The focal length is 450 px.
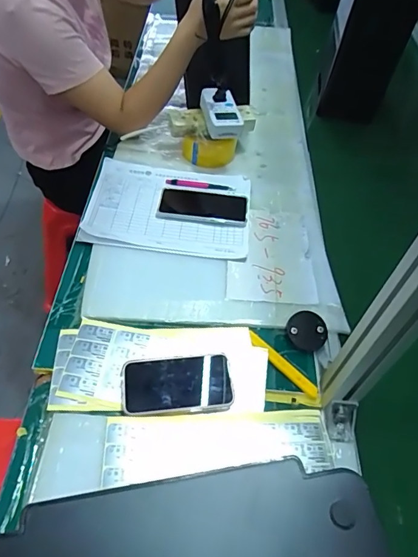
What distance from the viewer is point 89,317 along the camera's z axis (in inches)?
26.41

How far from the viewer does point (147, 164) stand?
88.3cm

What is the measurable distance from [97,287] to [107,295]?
0.076 feet

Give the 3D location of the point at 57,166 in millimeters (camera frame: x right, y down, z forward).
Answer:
(-375, -277, 1080)

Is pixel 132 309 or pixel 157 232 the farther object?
pixel 157 232

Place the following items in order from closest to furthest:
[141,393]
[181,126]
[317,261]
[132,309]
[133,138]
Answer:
[141,393] < [132,309] < [317,261] < [181,126] < [133,138]

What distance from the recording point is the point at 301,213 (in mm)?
862

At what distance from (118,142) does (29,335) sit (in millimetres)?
806

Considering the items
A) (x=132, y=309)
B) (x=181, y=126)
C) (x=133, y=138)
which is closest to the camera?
(x=132, y=309)

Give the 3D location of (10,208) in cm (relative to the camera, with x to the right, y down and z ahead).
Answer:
(-85.3, -30.1, 187.6)

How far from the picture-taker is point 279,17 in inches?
57.28

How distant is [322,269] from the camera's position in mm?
766

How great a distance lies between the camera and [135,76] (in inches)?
47.33

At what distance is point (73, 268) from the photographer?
2.402 ft

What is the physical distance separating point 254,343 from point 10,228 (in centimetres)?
142.7

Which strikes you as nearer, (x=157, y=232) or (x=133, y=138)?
(x=157, y=232)

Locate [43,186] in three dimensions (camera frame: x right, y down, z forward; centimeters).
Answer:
(-43.9, -24.4, 116.1)

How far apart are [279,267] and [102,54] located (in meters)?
0.666

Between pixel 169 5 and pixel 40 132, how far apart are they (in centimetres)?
59.4

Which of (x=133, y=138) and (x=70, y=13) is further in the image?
(x=133, y=138)

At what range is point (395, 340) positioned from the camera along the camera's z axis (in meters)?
0.485

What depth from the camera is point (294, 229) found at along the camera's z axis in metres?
0.822

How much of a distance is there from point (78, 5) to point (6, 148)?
1223mm
